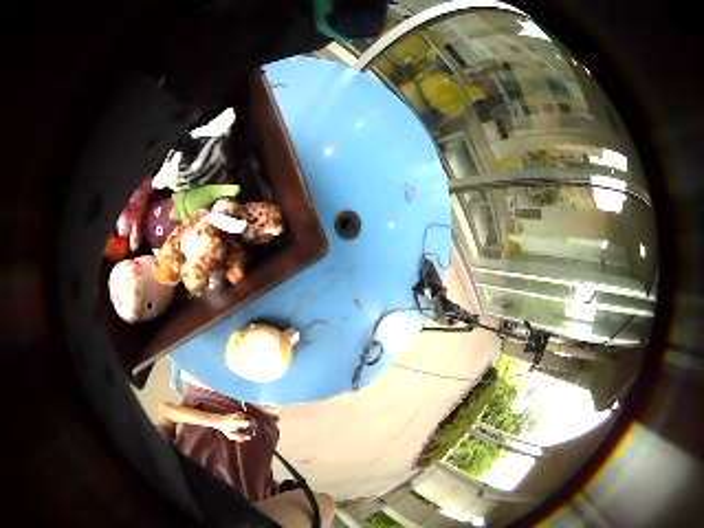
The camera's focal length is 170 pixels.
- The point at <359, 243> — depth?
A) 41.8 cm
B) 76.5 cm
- A
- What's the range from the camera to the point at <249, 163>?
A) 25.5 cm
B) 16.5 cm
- A
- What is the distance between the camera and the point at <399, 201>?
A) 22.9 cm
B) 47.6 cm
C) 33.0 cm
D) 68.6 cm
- B
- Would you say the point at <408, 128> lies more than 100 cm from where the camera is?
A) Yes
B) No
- B
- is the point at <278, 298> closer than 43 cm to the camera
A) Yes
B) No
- A
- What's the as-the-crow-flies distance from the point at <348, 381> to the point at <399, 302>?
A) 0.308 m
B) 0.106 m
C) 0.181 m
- A
